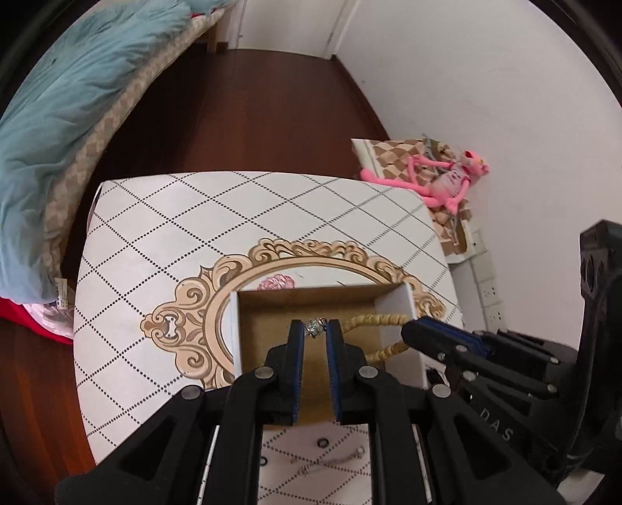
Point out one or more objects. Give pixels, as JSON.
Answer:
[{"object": "beaded bracelet", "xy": [383, 323]}]

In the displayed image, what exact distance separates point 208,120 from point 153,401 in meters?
1.178

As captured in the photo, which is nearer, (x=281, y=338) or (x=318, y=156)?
(x=281, y=338)

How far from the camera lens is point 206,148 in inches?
33.98

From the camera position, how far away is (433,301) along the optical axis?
0.331 metres

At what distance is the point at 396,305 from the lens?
253 mm

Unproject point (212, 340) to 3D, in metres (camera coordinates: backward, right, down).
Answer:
(-0.230, -0.107, 0.082)

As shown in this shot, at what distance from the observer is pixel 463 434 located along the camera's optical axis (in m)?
0.047

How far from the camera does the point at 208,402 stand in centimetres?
6.5

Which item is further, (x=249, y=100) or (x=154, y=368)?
(x=249, y=100)

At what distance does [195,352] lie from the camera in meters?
0.219

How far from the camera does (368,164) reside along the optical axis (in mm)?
743

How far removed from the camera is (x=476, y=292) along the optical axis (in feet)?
2.271

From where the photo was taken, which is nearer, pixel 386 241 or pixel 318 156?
pixel 386 241

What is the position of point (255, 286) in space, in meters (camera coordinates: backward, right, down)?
(-0.266, -0.065, 0.026)

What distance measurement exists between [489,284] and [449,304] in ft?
1.560

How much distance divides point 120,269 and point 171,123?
1.053 meters

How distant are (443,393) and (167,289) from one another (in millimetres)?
270
